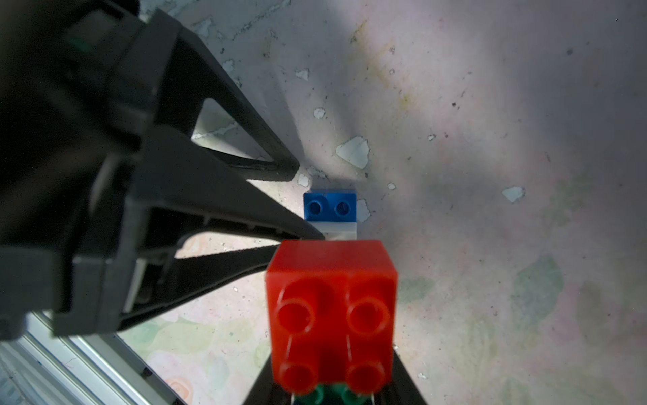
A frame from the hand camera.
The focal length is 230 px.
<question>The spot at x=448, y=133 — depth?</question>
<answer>approx. 14.0 cm</answer>
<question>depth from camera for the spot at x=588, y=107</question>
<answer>approx. 12.9 cm</answer>
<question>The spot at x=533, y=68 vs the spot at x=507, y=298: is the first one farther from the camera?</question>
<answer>no</answer>
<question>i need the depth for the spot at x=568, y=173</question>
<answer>approx. 13.6 cm</answer>
